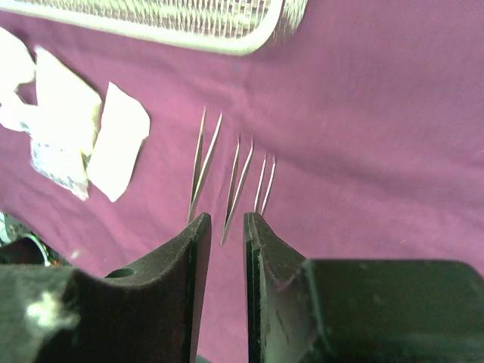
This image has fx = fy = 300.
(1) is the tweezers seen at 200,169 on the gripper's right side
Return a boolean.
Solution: False
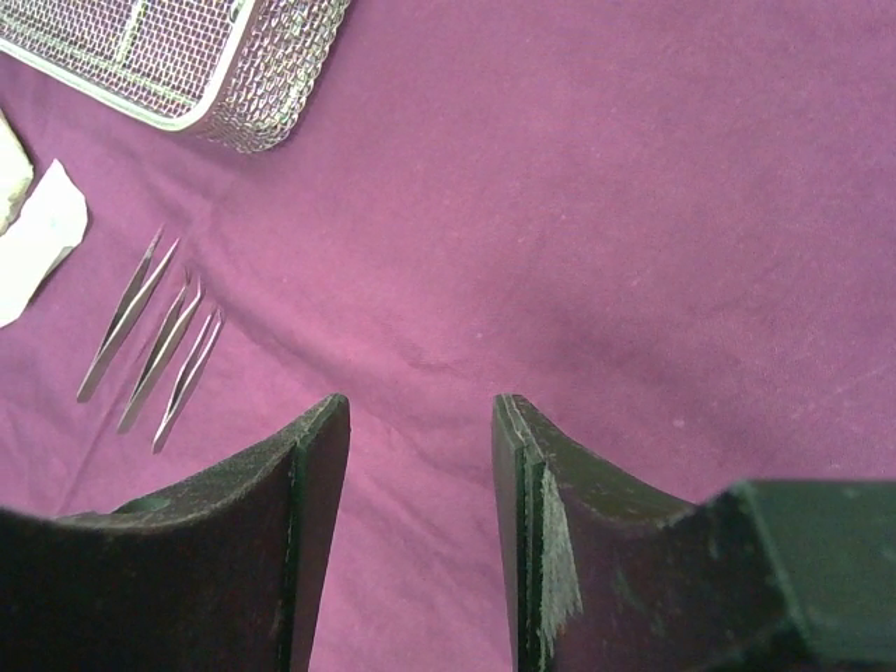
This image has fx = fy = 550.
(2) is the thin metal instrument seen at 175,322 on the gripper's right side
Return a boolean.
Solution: False
